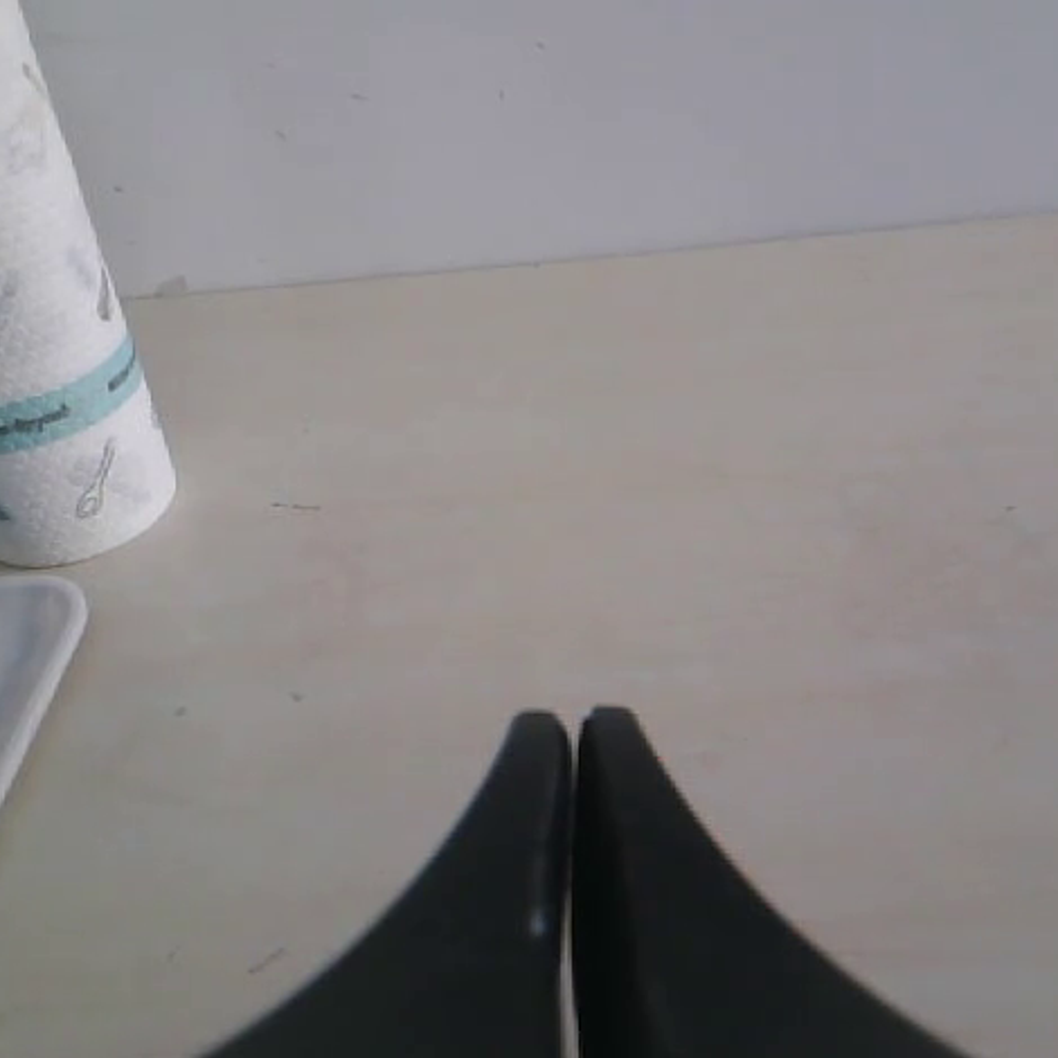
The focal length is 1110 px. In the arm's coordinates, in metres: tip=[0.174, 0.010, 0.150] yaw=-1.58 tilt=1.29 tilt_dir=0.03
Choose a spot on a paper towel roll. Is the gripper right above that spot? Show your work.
Paper towel roll: pixel (21, 296)
Going straight down, the gripper lands: below the picture
Offset right in the picture ≈ -0.205 m
Offset up in the picture ≈ 0.282 m
Picture right, in the arm's axes = (cos(yaw), sin(yaw)) = (cos(-1.58), sin(-1.58)) = (-0.009, -1.000)
Picture up, in the arm's axes = (-sin(yaw), cos(yaw)) = (1.000, -0.009)
Move = offset right × picture right + offset up × picture up = -0.205 × (-0.009, -1.000) + 0.282 × (1.000, -0.009) = (0.284, 0.202) m
New position = tip + move = (0.174, 0.010) + (0.284, 0.202) = (0.458, 0.212) m
Distance to move = √(0.284² + 0.202²) = 0.349 m
Lined up (within 0.02 m)? 0.349 ≥ 0.02, so no
